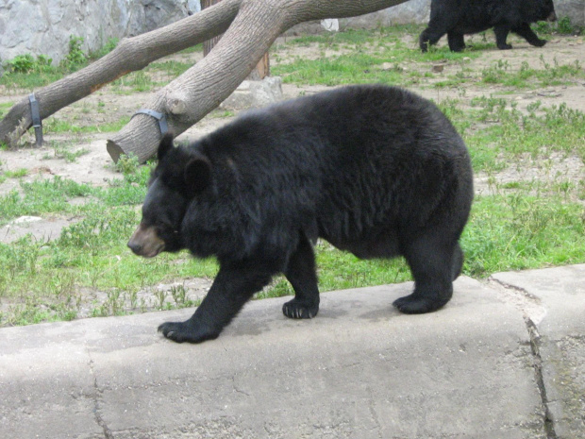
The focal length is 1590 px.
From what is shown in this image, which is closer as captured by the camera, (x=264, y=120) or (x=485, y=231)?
(x=264, y=120)

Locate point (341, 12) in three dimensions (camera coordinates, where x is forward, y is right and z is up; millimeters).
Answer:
(14828, 452, 1924)

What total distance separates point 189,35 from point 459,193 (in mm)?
9102

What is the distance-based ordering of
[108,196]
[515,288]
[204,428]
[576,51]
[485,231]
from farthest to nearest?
[576,51], [108,196], [485,231], [515,288], [204,428]

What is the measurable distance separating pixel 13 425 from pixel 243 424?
0.94m

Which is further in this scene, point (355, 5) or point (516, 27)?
point (516, 27)

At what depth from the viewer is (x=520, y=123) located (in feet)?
57.0

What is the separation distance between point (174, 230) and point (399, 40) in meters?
26.8

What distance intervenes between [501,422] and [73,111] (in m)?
14.7

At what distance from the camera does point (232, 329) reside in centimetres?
695

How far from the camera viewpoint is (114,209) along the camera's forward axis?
40.7 feet

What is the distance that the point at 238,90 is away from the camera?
20.0 m

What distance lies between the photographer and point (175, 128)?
15031mm

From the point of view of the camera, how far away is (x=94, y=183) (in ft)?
46.6

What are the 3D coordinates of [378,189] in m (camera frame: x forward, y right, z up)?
(7.16, 0.39, 0.14)

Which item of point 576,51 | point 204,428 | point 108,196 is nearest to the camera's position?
point 204,428

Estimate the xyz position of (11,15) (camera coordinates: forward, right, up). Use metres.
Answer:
(28.33, -4.99, 3.62)

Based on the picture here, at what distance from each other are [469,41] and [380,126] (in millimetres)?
26232

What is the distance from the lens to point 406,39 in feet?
110

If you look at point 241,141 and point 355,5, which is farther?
point 355,5

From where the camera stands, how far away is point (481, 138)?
15867mm

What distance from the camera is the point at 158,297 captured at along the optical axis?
8.60 m

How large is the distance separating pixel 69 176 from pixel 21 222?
2.85 meters
